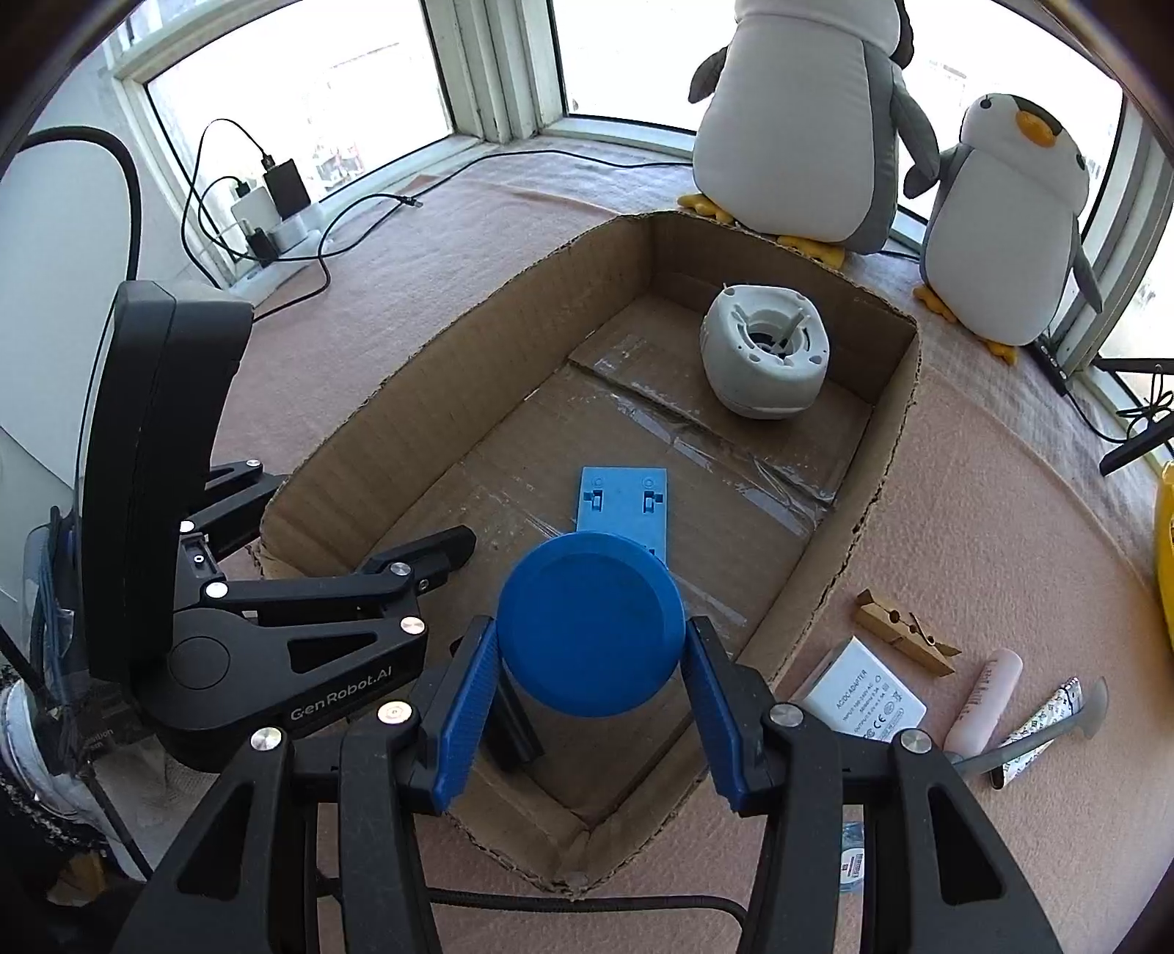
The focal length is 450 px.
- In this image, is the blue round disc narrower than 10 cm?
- Yes.
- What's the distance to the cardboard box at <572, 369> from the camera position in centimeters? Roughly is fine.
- 23 cm.
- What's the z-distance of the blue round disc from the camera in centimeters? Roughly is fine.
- 11 cm.
